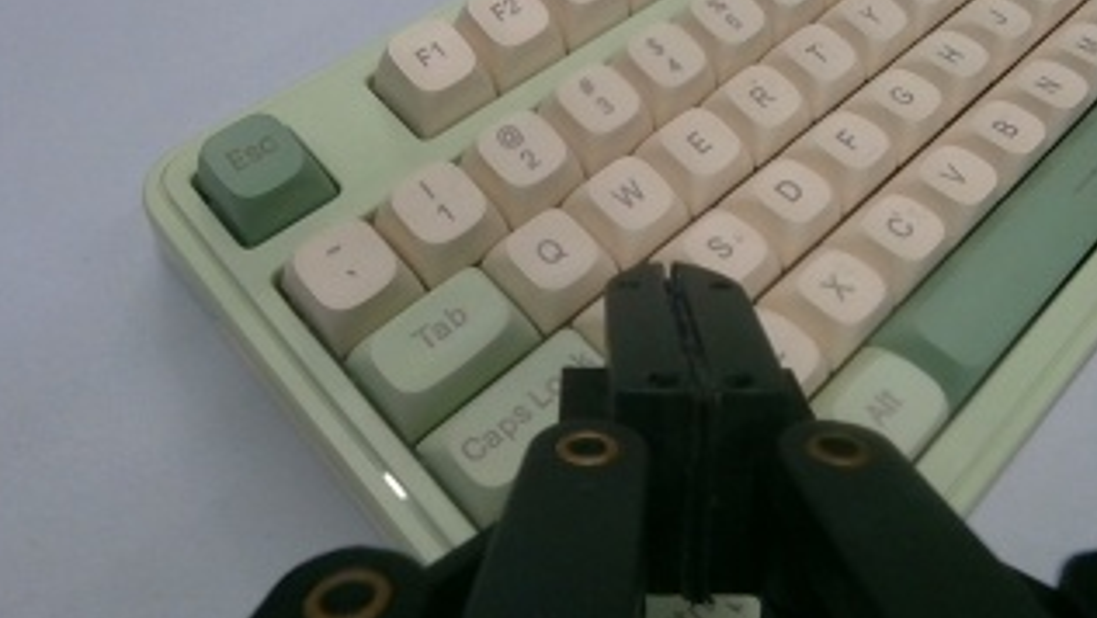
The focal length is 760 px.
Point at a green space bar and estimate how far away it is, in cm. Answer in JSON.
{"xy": [952, 328], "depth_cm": 13.0}
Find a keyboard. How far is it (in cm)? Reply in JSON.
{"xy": [897, 92], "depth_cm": 15.6}
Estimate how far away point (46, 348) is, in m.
0.151
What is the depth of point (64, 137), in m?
0.179
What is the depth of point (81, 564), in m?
0.130
